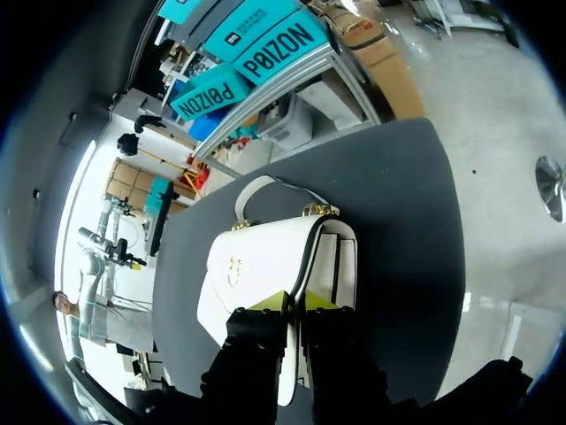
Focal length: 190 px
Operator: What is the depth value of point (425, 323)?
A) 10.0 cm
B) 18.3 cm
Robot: A
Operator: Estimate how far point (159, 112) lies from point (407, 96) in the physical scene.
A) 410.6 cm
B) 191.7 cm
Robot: A
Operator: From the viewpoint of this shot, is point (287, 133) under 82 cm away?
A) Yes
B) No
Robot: B
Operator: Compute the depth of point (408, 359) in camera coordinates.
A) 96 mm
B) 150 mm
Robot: A
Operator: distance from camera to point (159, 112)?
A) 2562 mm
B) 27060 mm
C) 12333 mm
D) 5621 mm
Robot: A
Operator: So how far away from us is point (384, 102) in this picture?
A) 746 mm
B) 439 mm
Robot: A
